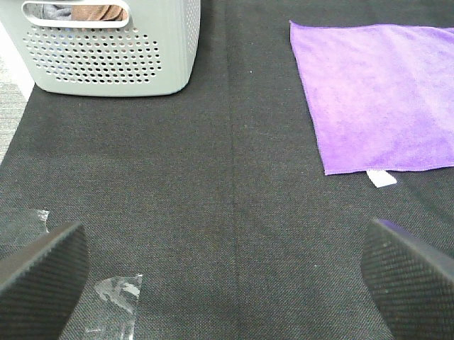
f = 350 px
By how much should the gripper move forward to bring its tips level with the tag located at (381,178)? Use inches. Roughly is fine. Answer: about 10 inches
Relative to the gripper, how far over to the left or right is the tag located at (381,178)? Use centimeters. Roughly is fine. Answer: 18 centimeters right
